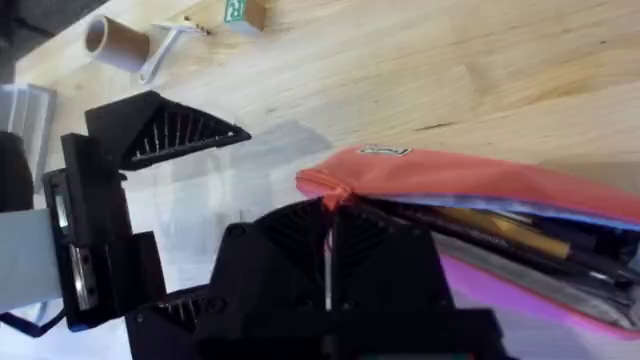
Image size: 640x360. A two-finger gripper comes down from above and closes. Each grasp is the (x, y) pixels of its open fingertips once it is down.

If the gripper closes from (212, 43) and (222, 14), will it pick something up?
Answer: No

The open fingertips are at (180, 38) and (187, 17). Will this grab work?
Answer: Yes

